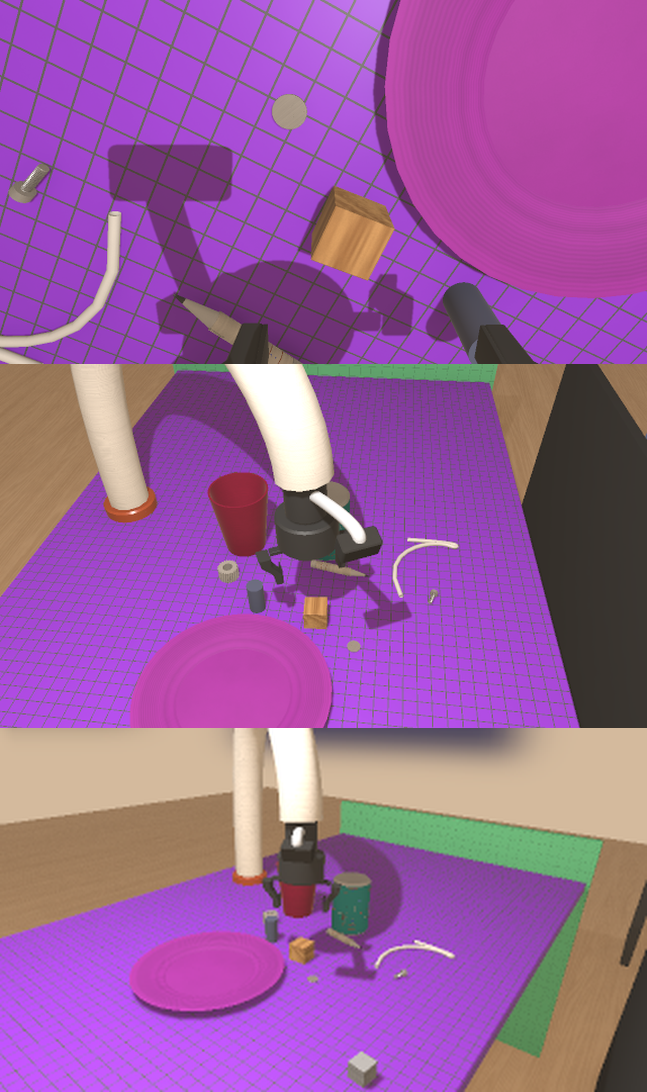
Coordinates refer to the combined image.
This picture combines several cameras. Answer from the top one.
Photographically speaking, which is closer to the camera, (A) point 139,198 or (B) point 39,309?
(A) point 139,198

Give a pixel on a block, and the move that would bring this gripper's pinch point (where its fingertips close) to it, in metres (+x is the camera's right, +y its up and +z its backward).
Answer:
[351,233], offset (-0.004, 0.032, -0.054)

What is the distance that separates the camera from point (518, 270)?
226 mm

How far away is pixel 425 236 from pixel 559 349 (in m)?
0.124

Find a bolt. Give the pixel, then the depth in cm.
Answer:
[28, 185], 21.5 cm

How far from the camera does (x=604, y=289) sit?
0.754 feet

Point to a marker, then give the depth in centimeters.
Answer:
[230, 329], 24.2 centimeters

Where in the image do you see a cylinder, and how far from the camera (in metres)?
(468, 314), 0.219 metres

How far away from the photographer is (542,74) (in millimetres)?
202

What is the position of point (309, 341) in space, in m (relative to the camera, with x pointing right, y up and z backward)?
(-0.009, -0.103, -0.259)

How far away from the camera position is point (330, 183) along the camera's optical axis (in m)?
0.225

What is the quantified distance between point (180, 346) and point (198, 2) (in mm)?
208

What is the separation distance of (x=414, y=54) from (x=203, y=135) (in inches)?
4.60

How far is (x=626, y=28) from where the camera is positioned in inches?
7.70

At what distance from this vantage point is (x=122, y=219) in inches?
9.09

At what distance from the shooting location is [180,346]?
0.260 meters

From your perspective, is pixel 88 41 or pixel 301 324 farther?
pixel 301 324

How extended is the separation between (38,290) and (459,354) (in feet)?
0.885

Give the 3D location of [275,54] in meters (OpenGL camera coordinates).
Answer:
(-0.024, 0.064, -0.203)

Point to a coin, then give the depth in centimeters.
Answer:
(289, 111), 21.0 centimeters

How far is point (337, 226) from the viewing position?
198 millimetres

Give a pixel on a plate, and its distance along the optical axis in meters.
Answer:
(527,137), 0.212 meters
